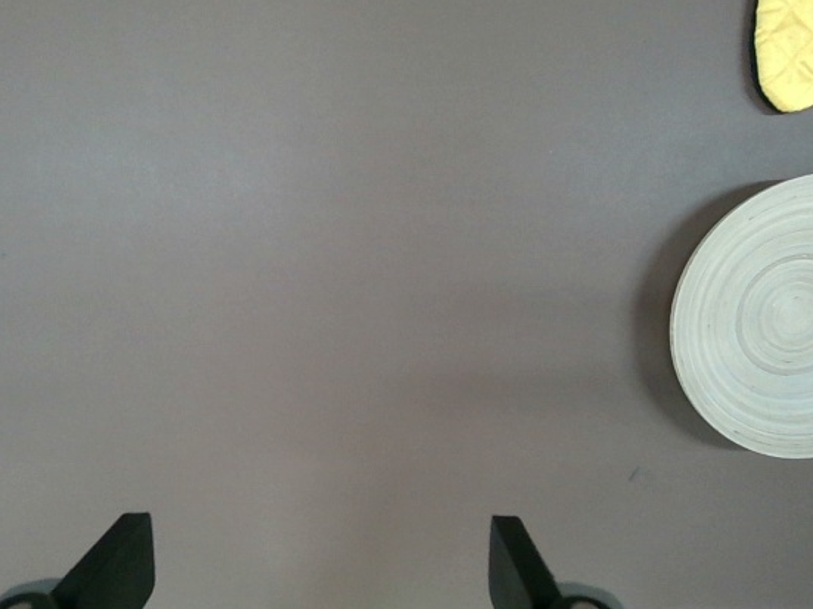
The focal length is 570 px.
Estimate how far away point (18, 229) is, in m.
0.615
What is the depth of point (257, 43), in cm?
57.8
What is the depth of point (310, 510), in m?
0.674
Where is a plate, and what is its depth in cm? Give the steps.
Location: (747, 313)
Edge pixels: (747, 201), (747, 447)
Size in pixels = 447 - 201 = 246 px
Real size ≈ 26.3 cm
Depth = focal length * real size / size in pixels = 570 * 26.3 / 246 = 60.9 cm
